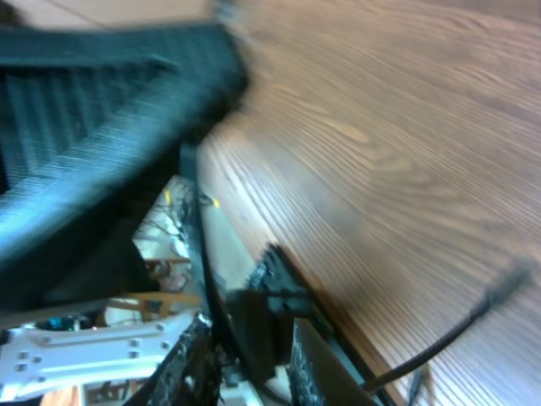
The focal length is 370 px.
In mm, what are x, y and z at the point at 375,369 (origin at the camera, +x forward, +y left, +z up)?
(396, -113, -179)

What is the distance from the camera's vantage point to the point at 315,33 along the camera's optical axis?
0.584 metres

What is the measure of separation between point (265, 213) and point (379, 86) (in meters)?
0.263

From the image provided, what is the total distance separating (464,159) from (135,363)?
1.213 ft

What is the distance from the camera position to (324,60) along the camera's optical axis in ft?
1.818

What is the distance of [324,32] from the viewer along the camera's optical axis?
0.566 m

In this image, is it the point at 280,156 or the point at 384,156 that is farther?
the point at 280,156

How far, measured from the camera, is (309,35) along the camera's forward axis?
23.38 inches

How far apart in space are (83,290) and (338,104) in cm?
46.9

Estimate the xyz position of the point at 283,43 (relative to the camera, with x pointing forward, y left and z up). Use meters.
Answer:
(0.651, -0.023, 0.285)

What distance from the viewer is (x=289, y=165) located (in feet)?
1.898

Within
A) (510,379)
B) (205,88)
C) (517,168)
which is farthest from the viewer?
(517,168)

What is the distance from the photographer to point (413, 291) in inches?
14.90

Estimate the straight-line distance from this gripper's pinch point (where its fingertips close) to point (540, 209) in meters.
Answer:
0.307

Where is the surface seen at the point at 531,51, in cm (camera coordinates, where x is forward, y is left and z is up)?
(32.8, -23.2, 13.5)

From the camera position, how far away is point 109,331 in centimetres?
34.8

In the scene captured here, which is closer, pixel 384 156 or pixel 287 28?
pixel 384 156

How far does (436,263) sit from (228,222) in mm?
413

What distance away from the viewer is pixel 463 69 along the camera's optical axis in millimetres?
376

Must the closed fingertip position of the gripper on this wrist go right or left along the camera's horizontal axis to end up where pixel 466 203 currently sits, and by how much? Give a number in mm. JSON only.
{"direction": "right", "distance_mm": 189}

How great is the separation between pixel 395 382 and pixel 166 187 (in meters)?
0.375

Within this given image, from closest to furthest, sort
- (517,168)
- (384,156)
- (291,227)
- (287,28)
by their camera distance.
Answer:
(517,168), (384,156), (291,227), (287,28)

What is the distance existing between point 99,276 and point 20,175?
0.036 metres

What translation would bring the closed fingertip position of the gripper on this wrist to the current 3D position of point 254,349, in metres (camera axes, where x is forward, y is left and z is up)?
(0.250, 0.013, -0.103)

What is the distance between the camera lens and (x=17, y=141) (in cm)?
7.6

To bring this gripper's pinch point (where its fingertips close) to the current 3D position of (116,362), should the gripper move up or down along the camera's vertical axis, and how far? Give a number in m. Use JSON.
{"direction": "down", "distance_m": 0.115}
